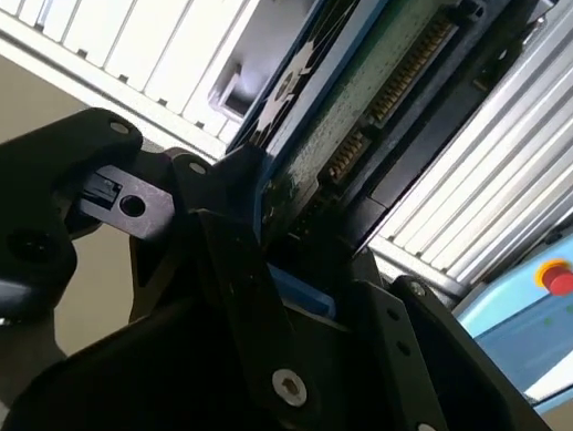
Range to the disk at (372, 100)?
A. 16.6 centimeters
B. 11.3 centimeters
B.
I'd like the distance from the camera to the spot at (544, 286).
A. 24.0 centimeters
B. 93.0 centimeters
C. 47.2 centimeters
C.
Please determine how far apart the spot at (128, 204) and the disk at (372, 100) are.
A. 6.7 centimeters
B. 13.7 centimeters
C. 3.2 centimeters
A.
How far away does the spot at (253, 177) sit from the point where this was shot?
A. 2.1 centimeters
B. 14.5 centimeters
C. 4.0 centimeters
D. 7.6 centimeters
B.
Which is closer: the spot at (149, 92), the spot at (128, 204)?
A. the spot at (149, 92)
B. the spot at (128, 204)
B.
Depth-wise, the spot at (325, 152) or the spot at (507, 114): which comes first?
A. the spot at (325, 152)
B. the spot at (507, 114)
A.
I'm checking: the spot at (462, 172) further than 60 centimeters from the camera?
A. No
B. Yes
A.
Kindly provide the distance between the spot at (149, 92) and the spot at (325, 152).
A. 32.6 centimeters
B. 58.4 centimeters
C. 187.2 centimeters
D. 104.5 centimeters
A.
